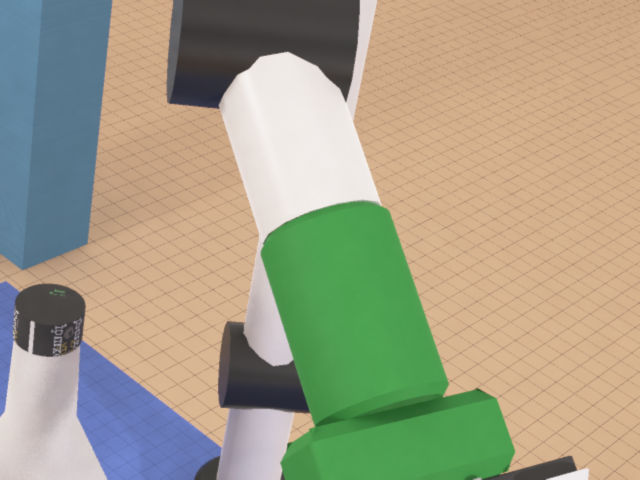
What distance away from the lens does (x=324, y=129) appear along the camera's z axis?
0.455 meters

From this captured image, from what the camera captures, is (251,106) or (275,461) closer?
(251,106)

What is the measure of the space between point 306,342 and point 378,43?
2.772 metres

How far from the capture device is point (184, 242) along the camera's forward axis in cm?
238.4

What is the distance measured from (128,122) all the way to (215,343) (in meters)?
0.667

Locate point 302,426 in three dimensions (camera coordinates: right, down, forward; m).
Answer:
(-0.025, 0.265, 2.046)

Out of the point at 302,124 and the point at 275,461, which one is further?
the point at 275,461

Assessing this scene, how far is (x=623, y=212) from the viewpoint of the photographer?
8.943ft

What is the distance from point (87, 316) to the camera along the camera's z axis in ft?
7.128

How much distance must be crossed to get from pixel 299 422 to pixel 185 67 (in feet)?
5.330

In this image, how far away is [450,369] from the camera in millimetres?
2219

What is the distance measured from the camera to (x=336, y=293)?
43.6 cm

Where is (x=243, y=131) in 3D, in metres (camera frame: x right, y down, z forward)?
(-0.024, -0.035, 0.461)

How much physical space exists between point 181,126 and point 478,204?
574mm

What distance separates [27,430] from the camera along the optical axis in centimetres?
63.7

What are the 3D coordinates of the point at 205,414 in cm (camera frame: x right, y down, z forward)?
(-16.1, 24.6, 203.2)

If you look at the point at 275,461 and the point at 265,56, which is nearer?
the point at 265,56

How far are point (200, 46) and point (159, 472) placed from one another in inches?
22.57

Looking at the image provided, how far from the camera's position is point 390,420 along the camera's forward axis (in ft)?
1.422

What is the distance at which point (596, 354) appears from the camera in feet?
7.612

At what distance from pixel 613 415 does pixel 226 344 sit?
1.427 metres
